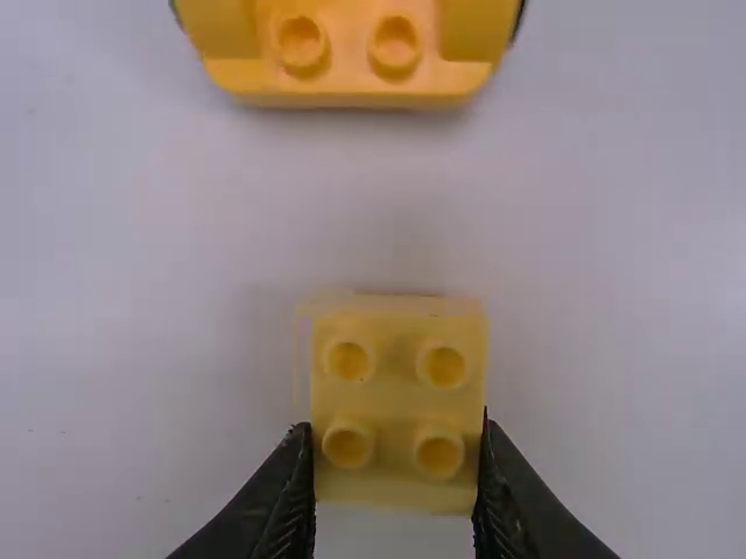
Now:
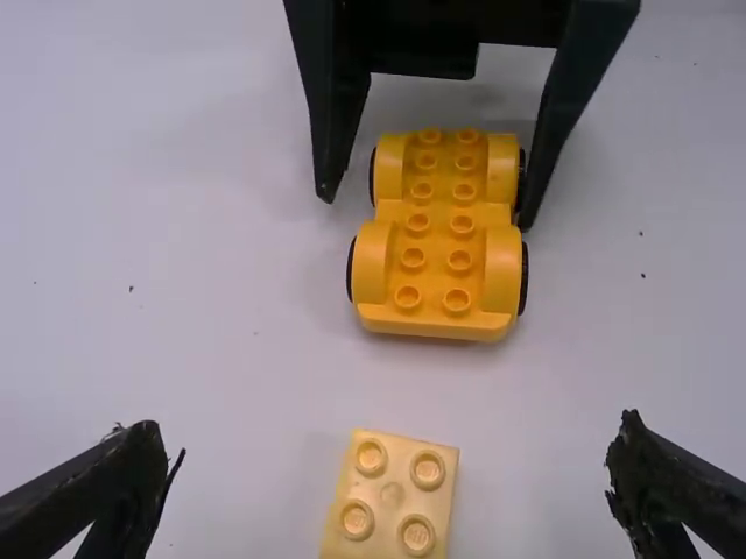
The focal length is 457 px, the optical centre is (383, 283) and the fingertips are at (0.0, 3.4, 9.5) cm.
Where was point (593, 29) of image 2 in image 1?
out of view
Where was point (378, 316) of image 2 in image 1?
[250, 84]
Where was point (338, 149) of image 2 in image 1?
out of view
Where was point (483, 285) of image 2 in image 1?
[443, 8]
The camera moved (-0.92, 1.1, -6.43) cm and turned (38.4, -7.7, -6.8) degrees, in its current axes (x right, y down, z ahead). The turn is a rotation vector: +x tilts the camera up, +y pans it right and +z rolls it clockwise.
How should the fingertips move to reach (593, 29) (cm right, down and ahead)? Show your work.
In image 1: out of view, so can't triangulate
Depth by eye ≈ 14.2 cm
Right of the camera = (x − centre x) × depth / focal length = (593 − 383) × 14.2 / 457 = 6.5 cm
Down from the camera = (y − centre y) × depth / focal length = (29 − 283) × 14.2 / 457 = -7.9 cm
Offset = (right, down, depth) − fingertips = (6.5, -7.9, 14.2) − (0.0, 3.4, 9.5) = (6.5, -11.3, 4.7) cm
Is that point where the fingertips would close? no
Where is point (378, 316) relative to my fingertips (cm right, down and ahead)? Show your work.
In image 1: (250, 84)
Lens distortion: small
Without the rotation = (250, 84) rotated by (-38.4, 7.7, 6.8) degrees = (327, 395)
Disparity in y = 395 − 316 = 79 px
Pixels from centre = 395 − 283 = 112 px
Depth = (focal length × move down − pixels from centre × move ahead) / disparity = (457 × 1.1 − 112 × (-6.43)) / 79 = (502.7 − (-720.16)) / 79 = 1222.86 / 79 = 15.5 cm
Right of the camera = (x − centre x) × depth / focal length = (378 − 383) × 15.5 / 457 = -0.2 cm
Down from the camera = (y − centre y) × depth / focal length = (316 − 283) × 15.5 / 457 = 1.1 cm
Offset = (right, down, depth) − fingertips = (-0.2, 1.1, 15.5) − (0.0, 3.4, 9.5) = (-0.2, -2.3, 6.0) cm
Is that point where the fingertips would close? no
